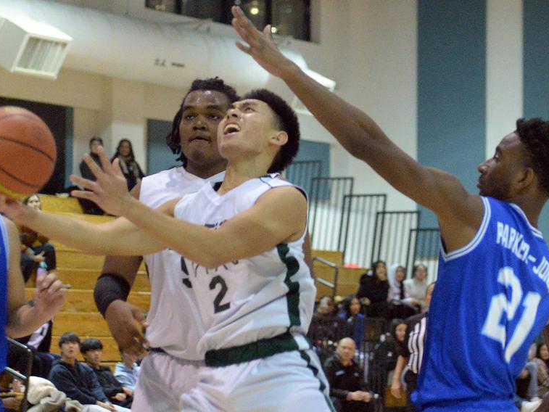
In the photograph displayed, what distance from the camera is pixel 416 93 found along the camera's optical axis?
17244 millimetres

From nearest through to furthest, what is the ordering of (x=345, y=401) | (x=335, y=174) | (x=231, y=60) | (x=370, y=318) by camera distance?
(x=345, y=401) → (x=370, y=318) → (x=231, y=60) → (x=335, y=174)

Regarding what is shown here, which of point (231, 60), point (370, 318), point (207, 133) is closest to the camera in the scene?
point (207, 133)

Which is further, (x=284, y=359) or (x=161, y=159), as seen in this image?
(x=161, y=159)

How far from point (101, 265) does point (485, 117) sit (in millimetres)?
7762

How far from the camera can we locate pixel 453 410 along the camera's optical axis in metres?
3.03

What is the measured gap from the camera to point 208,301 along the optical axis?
321cm

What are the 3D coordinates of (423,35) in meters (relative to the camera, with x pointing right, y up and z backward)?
(2.88, 3.29, -17.21)

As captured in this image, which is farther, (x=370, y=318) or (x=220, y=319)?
(x=370, y=318)

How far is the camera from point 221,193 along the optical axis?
331cm

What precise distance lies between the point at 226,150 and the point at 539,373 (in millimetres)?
8062

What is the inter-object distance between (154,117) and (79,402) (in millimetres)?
8915

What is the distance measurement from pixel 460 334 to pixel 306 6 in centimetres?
1534

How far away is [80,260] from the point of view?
11865 mm

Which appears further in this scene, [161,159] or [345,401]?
[161,159]

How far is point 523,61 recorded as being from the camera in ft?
51.8

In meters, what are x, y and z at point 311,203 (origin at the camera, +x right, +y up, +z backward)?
(0.71, 0.05, -17.03)

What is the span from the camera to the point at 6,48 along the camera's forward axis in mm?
11468

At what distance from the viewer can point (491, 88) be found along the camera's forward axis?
1612 cm

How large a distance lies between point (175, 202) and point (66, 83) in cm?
1169

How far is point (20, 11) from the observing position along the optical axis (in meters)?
11.7

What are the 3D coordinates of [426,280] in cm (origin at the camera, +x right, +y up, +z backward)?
(256, -125, -1504)

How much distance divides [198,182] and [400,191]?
1.18m
